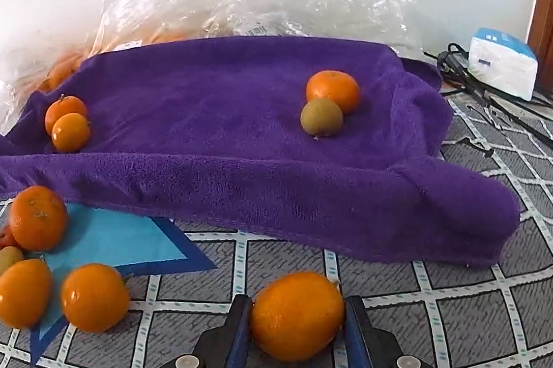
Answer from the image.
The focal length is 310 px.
Q1. Sliding a ruler held flat across the picture from its bottom edge upward, which of the small orange fruit at column 298, row 313 or the yellowish fruit at column 321, row 116 does the ruler reach first?
A1. the small orange fruit

Q2. Which would a lidar pulse from the camera bounce back from later: the yellowish fruit at column 321, row 116 or the small orange fruit at column 298, row 313?
A2. the yellowish fruit

Q3. If the small orange fruit at column 298, row 313 were picked up and set down right beside the yellowish fruit at column 321, row 116, would it have moved mostly toward the camera or away from the camera?
A3. away from the camera

